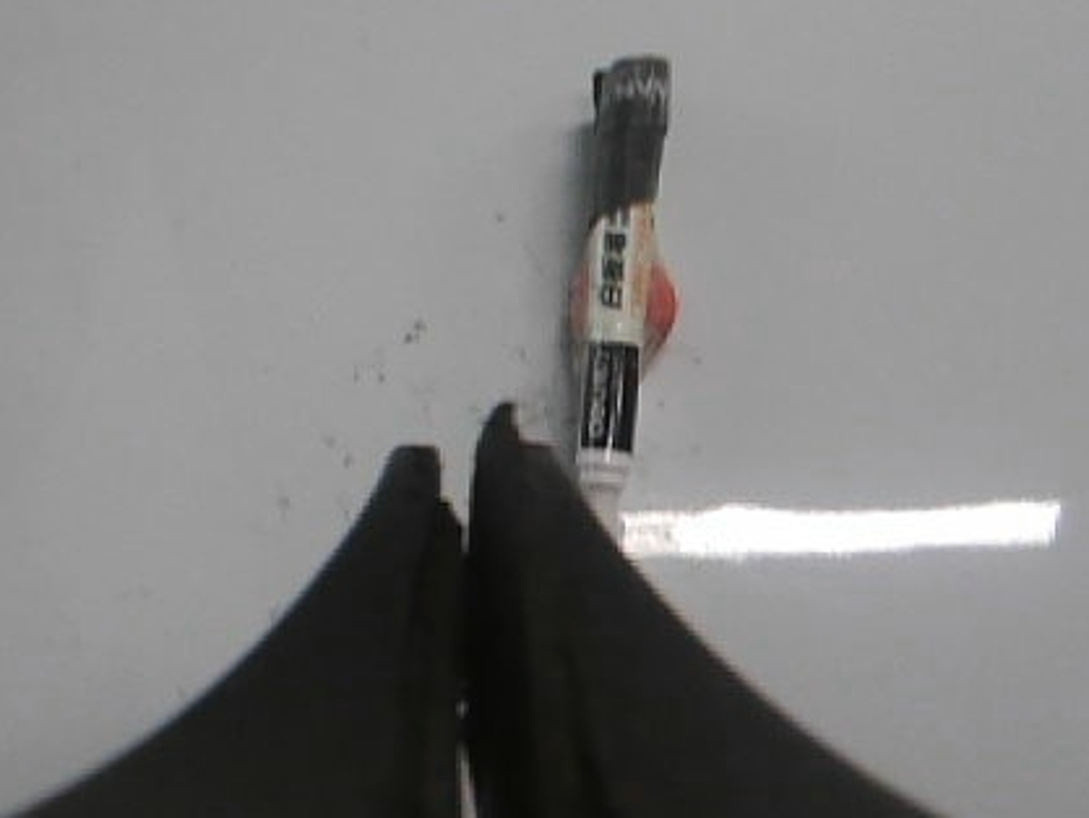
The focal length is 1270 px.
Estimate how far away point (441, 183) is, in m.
0.38
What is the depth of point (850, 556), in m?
0.34
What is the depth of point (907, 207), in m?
0.37
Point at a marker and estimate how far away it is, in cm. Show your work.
Position in the image: (623, 282)
Edge pixels: (623, 58), (623, 485)
Apparent span = 485 − 58 = 427 px
Actual span ≈ 11.6 cm
Depth = focal length × actual span ÷ apparent span = 1270 × 11.6 ÷ 427 = 34.5 cm
